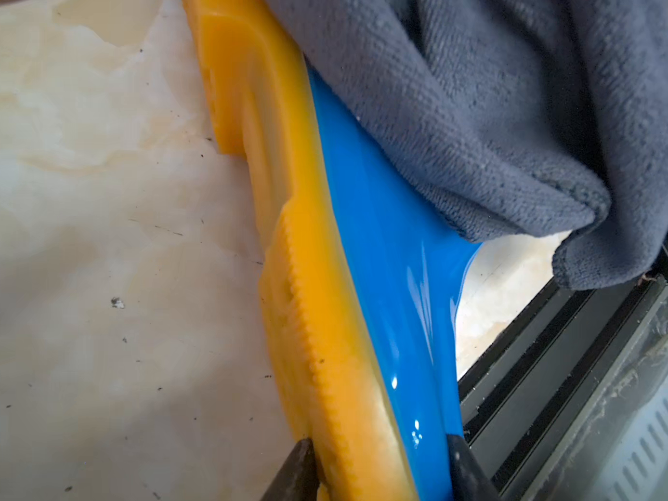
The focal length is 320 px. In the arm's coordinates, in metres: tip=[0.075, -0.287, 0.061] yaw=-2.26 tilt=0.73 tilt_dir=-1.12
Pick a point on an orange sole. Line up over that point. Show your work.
Orange sole: at (308, 300)
Where the gripper would land: (374, 460)
Offset right in the image ≈ -0.026 m
Offset up in the image ≈ 0.041 m
Image right, in the arm's axes = (cos(yaw), sin(yaw)) = (cos(-2.26), sin(-2.26)) = (-0.636, -0.772)
Image up, in the arm's axes = (-sin(yaw), cos(yaw)) = (0.772, -0.636)
Move = offset right · image right + offset up · image up = -0.026 · (-0.636, -0.772) + 0.041 · (0.772, -0.636) = (0.048, -0.006) m
New position = tip + move = (0.075, -0.287) + (0.048, -0.006) = (0.123, -0.293) m
Distance to move = √(0.048² + (-0.006)²) = 0.048 m
Lined up before the move (within 0.02 m)? 0.048 ≥ 0.02, so no
